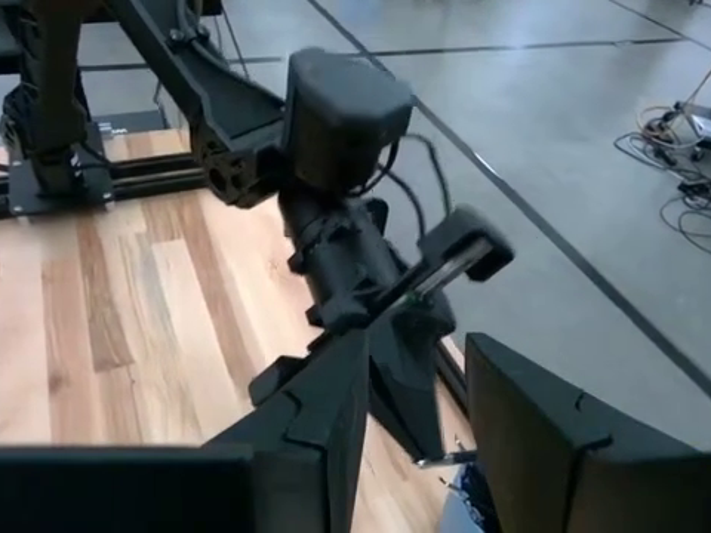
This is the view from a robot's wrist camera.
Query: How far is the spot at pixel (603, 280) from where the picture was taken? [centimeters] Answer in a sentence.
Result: The z-distance from the camera to the spot at pixel (603, 280) is 206.9 centimeters.
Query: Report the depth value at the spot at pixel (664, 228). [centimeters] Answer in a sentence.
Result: The z-distance from the camera to the spot at pixel (664, 228) is 242.1 centimeters.
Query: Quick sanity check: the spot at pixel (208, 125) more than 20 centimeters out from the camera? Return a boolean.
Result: true
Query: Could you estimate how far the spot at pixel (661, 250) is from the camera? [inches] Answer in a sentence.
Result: Relative to the camera, the spot at pixel (661, 250) sits at a depth of 90.0 inches.
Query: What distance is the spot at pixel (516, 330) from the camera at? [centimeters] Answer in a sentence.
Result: From the lens, the spot at pixel (516, 330) is about 180.6 centimeters away.
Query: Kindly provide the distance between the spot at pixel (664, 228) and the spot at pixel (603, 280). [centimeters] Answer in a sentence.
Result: The direct distance between the spot at pixel (664, 228) and the spot at pixel (603, 280) works out to 67.0 centimeters.
